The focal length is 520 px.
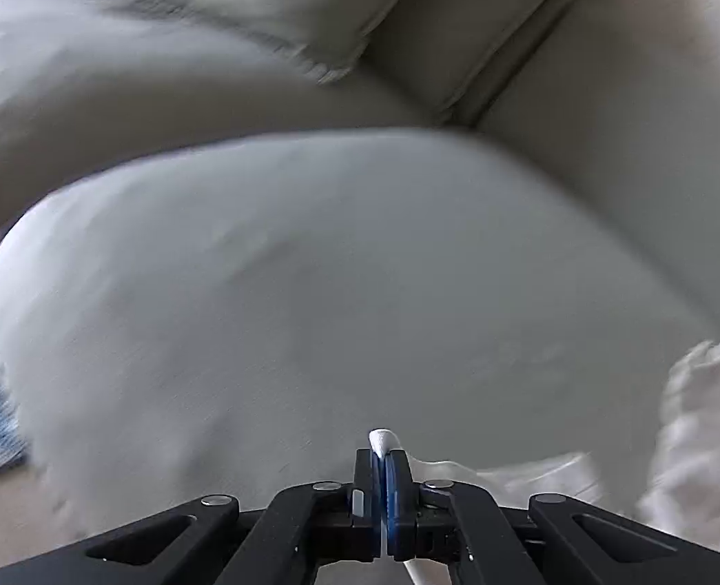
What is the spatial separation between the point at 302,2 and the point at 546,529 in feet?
2.19

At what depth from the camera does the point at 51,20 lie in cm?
53.6

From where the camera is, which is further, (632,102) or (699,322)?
(632,102)

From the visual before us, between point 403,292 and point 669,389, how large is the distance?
24.5 centimetres

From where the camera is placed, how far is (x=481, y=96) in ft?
2.34

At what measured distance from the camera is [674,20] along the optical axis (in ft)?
2.02

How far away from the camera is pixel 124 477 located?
0.675 ft

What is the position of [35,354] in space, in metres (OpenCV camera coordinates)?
(-0.188, 0.031, 0.252)

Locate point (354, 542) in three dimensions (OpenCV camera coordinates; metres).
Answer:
(-0.002, 0.049, 0.093)

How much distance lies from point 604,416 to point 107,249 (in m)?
0.34

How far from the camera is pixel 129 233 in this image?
29.3cm

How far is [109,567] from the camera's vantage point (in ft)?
0.20

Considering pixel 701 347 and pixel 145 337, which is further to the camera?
pixel 701 347

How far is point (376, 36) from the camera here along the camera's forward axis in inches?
27.34

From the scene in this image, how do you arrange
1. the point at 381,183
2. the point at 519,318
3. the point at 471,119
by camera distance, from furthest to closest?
the point at 471,119
the point at 381,183
the point at 519,318

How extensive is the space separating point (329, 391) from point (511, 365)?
0.13 m

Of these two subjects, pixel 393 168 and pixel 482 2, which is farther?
pixel 482 2

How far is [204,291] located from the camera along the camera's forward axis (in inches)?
10.69

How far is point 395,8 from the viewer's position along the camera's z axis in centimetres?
66.8

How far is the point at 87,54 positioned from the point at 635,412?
2.056ft

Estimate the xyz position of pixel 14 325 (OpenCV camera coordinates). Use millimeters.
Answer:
(-219, 16, 271)

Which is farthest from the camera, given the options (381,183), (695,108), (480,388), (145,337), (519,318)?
(695,108)

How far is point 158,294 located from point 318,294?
92 mm
